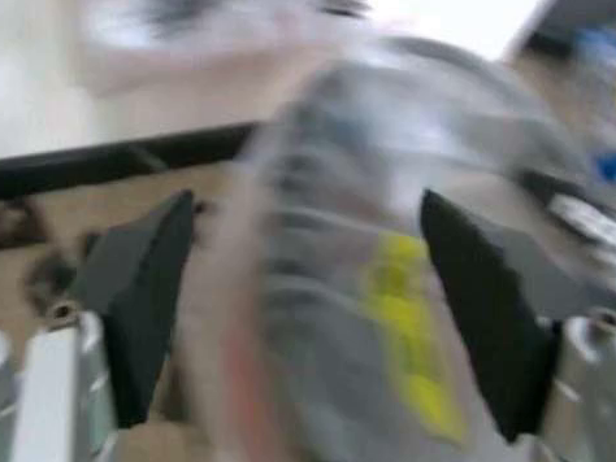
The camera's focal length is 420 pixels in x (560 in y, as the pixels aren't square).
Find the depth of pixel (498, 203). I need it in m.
0.297 meters.
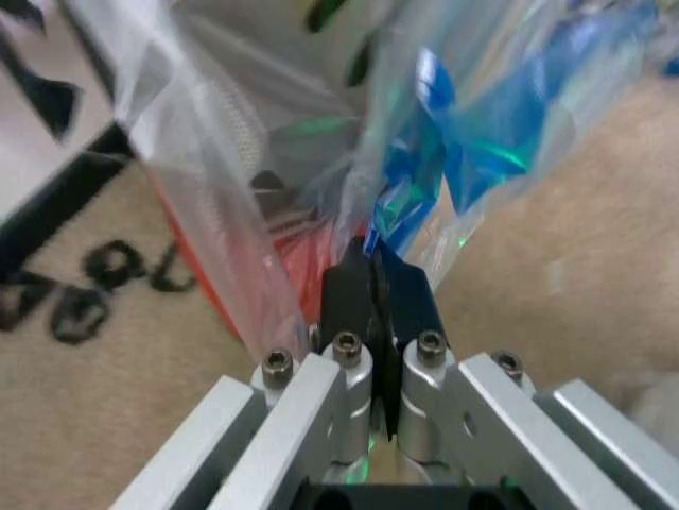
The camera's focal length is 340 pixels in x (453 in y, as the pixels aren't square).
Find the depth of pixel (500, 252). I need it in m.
0.448 meters.
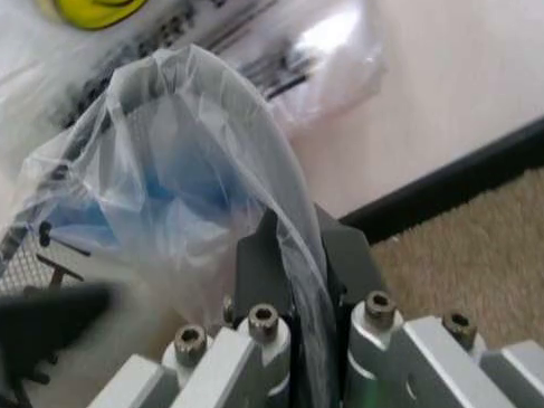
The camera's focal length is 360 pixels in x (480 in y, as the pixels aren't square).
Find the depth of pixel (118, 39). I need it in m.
0.310 meters.
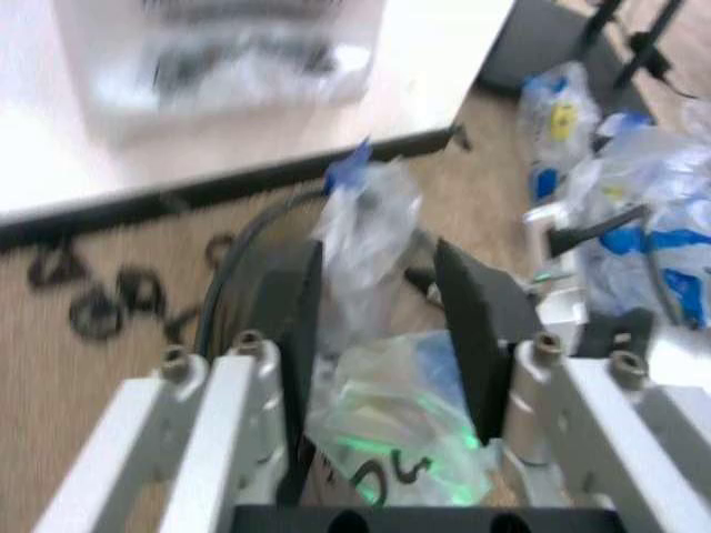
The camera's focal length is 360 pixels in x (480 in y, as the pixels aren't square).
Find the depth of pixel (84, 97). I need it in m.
0.320 meters.
